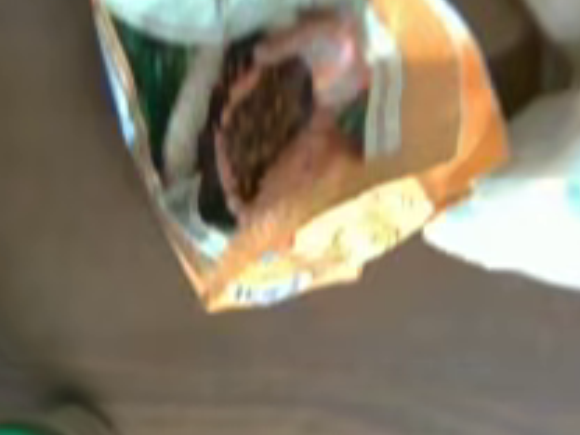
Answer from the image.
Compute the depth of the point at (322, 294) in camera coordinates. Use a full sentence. The distance from the camera to the point at (322, 294) is 16.5 inches.
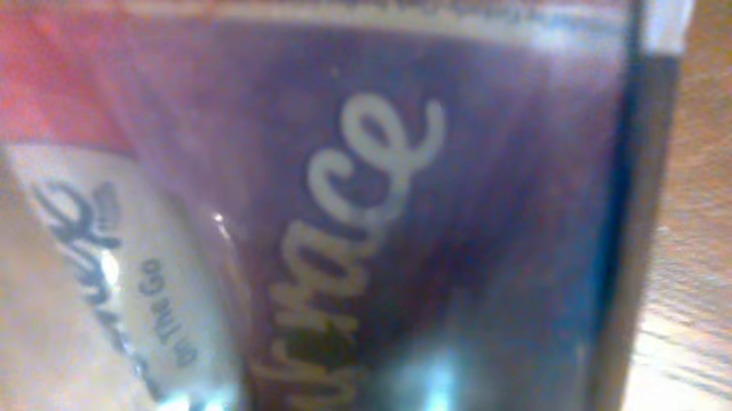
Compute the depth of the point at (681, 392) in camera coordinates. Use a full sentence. The distance from the camera to the point at (681, 392) is 4.7 inches.
